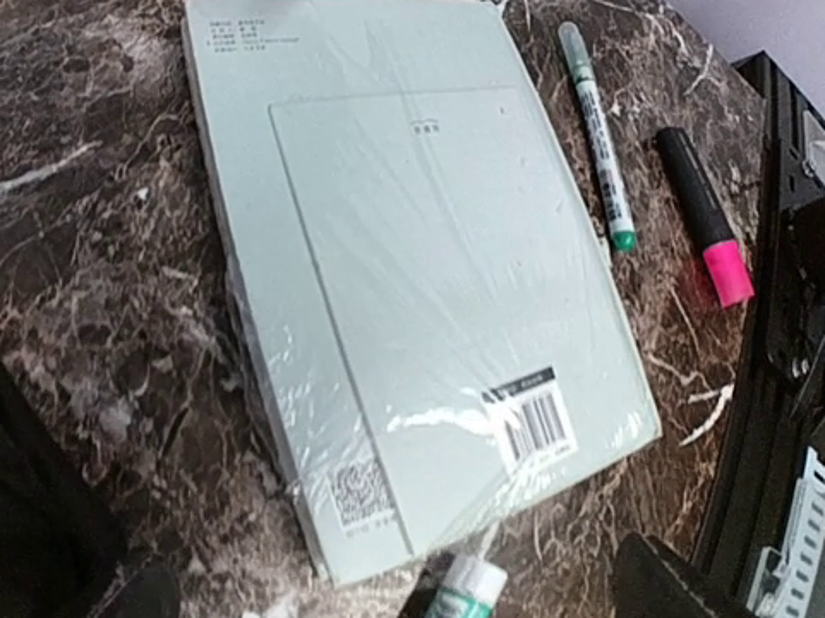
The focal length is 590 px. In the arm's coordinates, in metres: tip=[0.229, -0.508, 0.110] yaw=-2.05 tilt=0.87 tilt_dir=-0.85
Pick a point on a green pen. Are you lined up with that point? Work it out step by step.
Green pen: at (599, 139)
Going straight down, the gripper lands at: (281, 537)
Gap right in the picture ≈ 0.149 m
Gap up in the picture ≈ 0.175 m
Picture right, in the arm's axes = (cos(yaw), sin(yaw)) = (cos(-2.05), sin(-2.05)) = (-0.461, -0.887)
Picture up, in the arm's axes = (-sin(yaw), cos(yaw)) = (0.887, -0.461)
Move = gap right · picture right + gap up · picture up = 0.149 · (-0.461, -0.887) + 0.175 · (0.887, -0.461) = (0.087, -0.213) m
New position = tip + move = (0.229, -0.508) + (0.087, -0.213) = (0.316, -0.721) m
Distance to move = √(0.087² + (-0.213)²) = 0.230 m
Lined up (within 0.02 m)? 0.230 ≥ 0.02, so no
